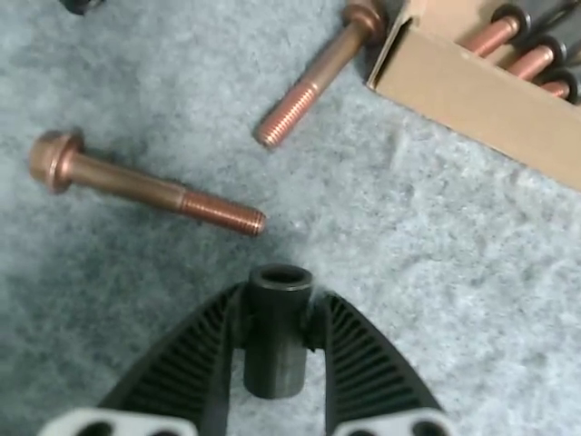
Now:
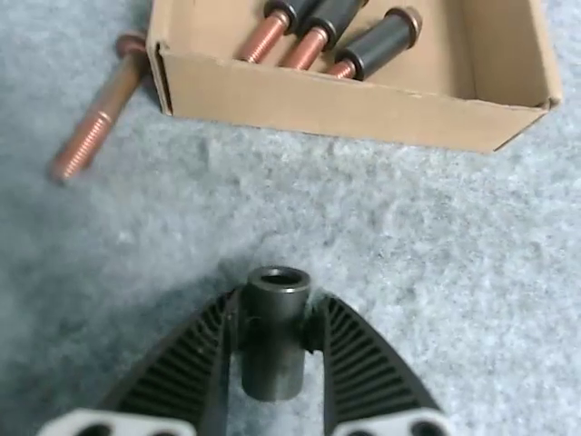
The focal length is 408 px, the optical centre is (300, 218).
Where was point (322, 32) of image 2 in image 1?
[550, 51]
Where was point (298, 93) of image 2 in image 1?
[523, 111]
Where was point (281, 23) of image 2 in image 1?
[510, 30]
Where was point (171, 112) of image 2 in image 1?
[374, 86]
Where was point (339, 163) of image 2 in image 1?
[518, 197]
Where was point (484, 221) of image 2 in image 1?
out of view
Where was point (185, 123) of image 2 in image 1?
[382, 102]
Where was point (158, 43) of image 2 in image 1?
[411, 17]
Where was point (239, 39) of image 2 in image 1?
[457, 33]
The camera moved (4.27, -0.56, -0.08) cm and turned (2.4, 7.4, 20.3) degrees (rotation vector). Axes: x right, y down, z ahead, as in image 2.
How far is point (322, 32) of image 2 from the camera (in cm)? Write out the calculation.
Same point in image 1: (550, 51)
Lens distortion: small
Corrected for the turn = (550, 51) rotated by (-2.4, -7.4, -20.3) degrees = (416, 18)
Shift in x = 416 − 322 = 94 px
Pixels from centre = 416 − 300 = 116 px
Depth = (focal length × move right − pixels from centre × move ahead) / shift = (408 × 4.27 − 116 × (-0.08)) / 94 = (1742.16 − (-9.28)) / 94 = 1751.44 / 94 = 18.6 cm
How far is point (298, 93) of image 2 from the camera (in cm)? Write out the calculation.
Same point in image 1: (523, 111)
Lens distortion: small
Corrected for the turn = (523, 111) rotated by (-2.4, -7.4, -20.3) degrees = (414, 77)
Shift in x = 414 − 298 = 116 px
Pixels from centre = 414 − 300 = 114 px
Depth = (focal length × move right − pixels from centre × move ahead) / shift = (408 × 4.27 − 114 × (-0.08)) / 116 = (1742.16 − (-9.12)) / 116 = 1751.28 / 116 = 15.1 cm
